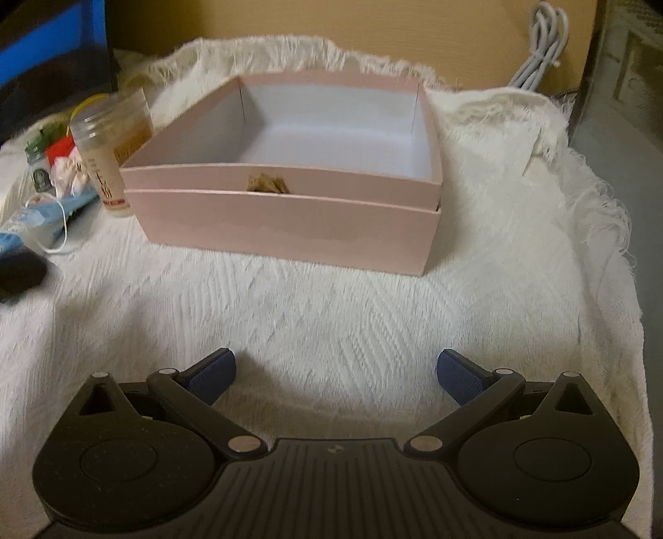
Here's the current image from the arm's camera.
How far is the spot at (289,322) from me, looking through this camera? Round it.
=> 16 cm
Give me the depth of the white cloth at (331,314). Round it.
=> 16 cm
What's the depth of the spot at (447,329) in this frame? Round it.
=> 16 cm
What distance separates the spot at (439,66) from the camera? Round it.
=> 28 cm
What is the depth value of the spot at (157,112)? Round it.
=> 31 cm
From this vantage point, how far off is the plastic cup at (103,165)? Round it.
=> 18 cm
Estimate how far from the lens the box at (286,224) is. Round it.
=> 16 cm
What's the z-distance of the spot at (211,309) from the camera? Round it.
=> 17 cm
